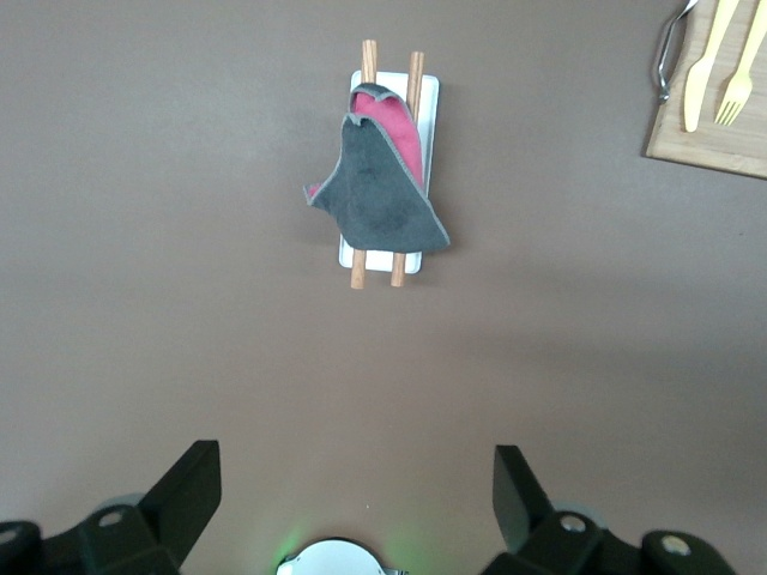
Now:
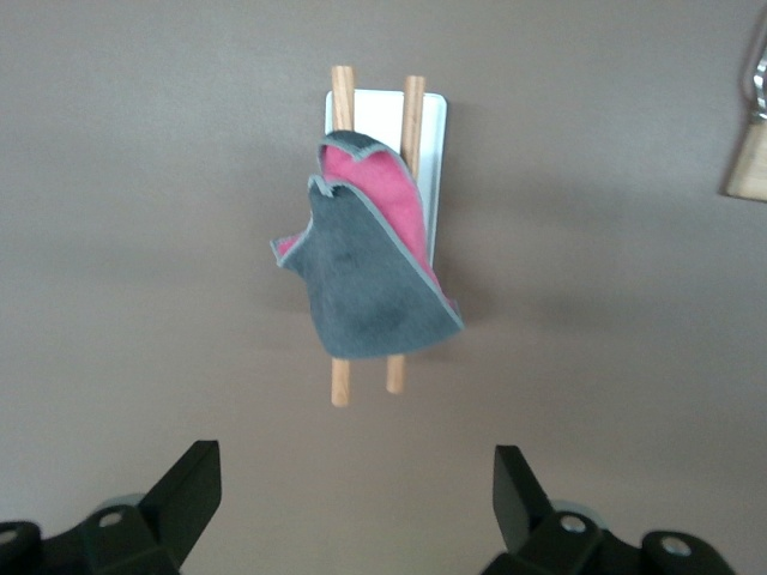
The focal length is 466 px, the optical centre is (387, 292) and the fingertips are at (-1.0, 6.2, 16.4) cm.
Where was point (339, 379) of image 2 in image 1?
[357, 266]
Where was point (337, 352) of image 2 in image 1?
[357, 243]
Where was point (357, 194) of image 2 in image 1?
[377, 126]
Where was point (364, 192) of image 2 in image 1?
[382, 125]
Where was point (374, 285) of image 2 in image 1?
[385, 195]
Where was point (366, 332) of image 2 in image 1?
[378, 229]
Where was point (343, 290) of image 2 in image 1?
[364, 196]
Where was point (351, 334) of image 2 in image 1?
[368, 230]
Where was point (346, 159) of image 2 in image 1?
[370, 102]
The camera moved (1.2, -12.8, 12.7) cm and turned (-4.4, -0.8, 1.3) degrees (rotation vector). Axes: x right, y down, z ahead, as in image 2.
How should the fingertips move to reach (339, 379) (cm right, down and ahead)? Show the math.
In image 1: (357, 266)
Lens distortion: small
Corrected for the turn = (357, 266) rotated by (4.4, 0.8, -1.3) degrees = (362, 231)
Shift in y = 231 - 379 = -148 px
Pixels from centre = 231 - 292 = -61 px
Depth = (focal length * move down - pixels from centre * move ahead) / shift = (466 * (-12.8) - (-61) * 12.7) / (-148) = (-5964.8 - (-774.7)) / (-148) = -5190.1 / (-148) = 35.1 cm
Right of the camera = (x - centre x) * depth / focal length = (339 - 387) * 35.1 / 466 = -3.6 cm
Down from the camera = (y - centre y) * depth / focal length = (379 - 292) * 35.1 / 466 = 6.6 cm
Offset = (right, down, depth) - fingertips = (-3.6, 6.6, 35.1) - (-1.0, 6.2, 16.4) = (-2.6, 0.4, 18.7) cm
Between the fingers? no
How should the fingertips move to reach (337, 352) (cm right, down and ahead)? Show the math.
In image 1: (357, 243)
Lens distortion: small
Corrected for the turn = (357, 243) rotated by (4.4, 0.8, -1.3) degrees = (362, 207)
Shift in y = 207 - 352 = -145 px
Pixels from centre = 207 - 292 = -85 px
Depth = (focal length * move down - pixels from centre * move ahead) / shift = (466 * (-12.8) - (-85) * 12.7) / (-145) = (-5964.8 - (-1079.5)) / (-145) = -4885.3 / (-145) = 33.7 cm
Right of the camera = (x - centre x) * depth / focal length = (337 - 387) * 33.7 / 466 = -3.6 cm
Down from the camera = (y - centre y) * depth / focal length = (352 - 292) * 33.7 / 466 = 4.3 cm
Offset = (right, down, depth) - fingertips = (-3.6, 4.3, 33.7) - (-1.0, 6.2, 16.4) = (-2.6, -1.9, 17.3) cm
Between the fingers? no
